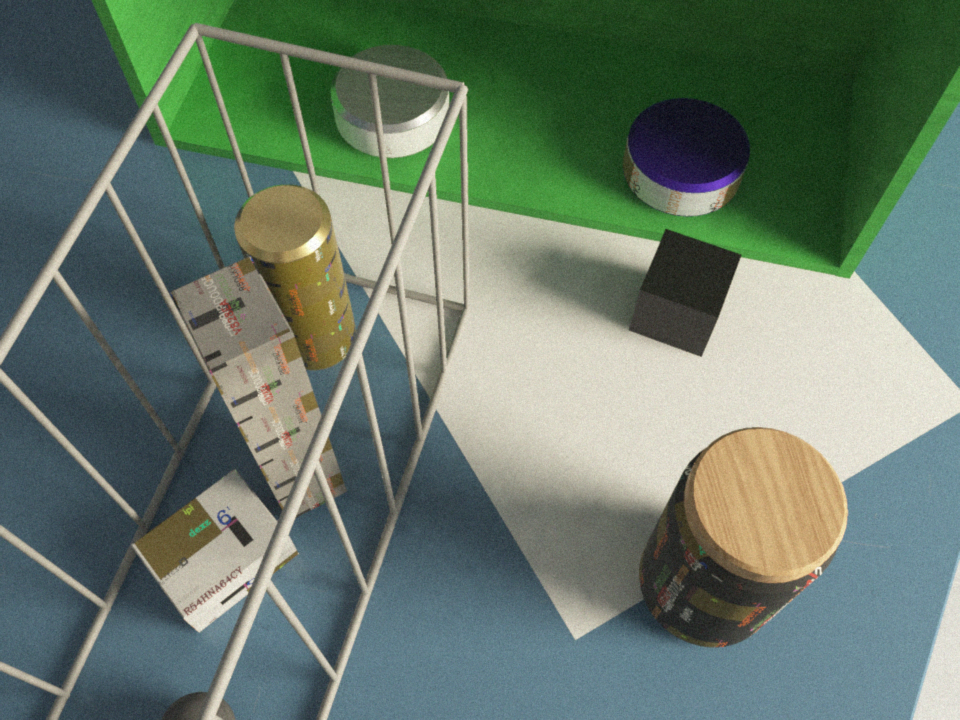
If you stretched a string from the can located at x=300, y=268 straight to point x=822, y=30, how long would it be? About 439 mm apart.
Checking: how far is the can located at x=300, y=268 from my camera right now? Approximately 531 mm.
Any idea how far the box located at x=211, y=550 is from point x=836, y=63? About 570 mm.
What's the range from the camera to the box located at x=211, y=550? Approximately 545 mm.
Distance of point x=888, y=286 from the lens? Around 670 mm.
